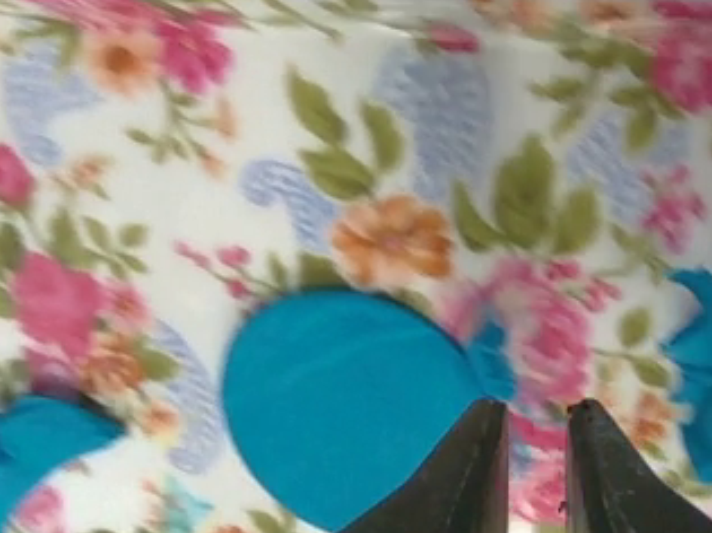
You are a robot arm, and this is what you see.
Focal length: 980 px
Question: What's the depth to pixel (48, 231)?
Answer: 22.9 cm.

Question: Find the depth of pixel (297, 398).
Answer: 21.4 cm.

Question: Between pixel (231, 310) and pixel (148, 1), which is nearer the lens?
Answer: Pixel (148, 1).

